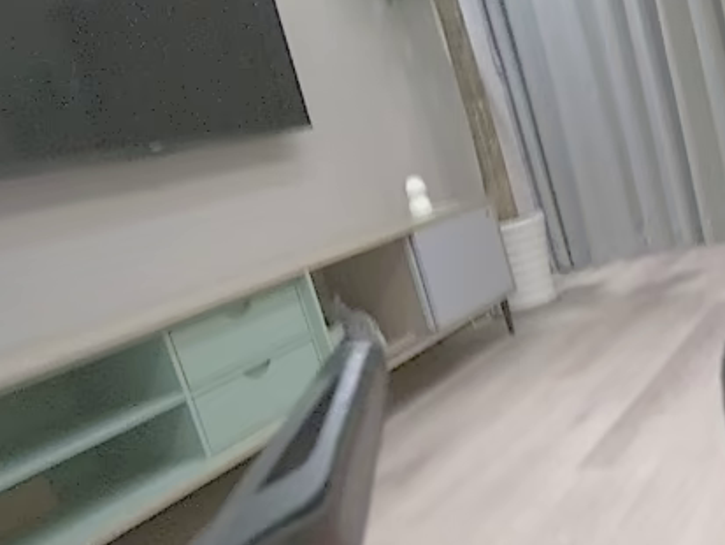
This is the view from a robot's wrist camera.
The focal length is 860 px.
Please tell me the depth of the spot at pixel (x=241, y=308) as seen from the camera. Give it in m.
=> Close to 2.09 m.
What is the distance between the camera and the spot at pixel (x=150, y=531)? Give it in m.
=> 2.16 m or so.
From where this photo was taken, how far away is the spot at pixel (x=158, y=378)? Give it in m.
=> 1.98 m.
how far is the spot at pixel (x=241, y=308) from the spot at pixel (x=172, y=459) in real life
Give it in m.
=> About 0.37 m.
